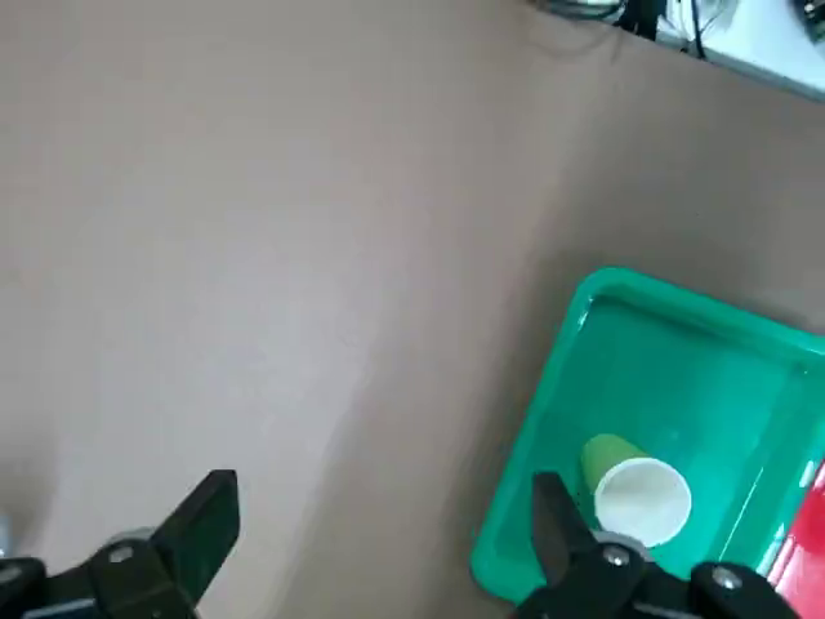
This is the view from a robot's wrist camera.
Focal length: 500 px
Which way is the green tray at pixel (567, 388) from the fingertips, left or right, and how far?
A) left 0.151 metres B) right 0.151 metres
B
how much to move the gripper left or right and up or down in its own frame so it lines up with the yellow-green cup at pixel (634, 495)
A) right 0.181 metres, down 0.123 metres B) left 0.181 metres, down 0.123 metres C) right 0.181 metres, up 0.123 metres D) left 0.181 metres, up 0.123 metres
A
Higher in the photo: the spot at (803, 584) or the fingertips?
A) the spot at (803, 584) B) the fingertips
B
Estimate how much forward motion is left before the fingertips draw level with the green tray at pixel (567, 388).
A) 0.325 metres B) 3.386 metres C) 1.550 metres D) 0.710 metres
A
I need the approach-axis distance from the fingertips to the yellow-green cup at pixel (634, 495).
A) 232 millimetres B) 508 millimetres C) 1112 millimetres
A
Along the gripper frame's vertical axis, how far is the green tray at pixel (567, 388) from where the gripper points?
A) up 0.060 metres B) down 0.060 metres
B
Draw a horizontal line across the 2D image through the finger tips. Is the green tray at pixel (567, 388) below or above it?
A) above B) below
A
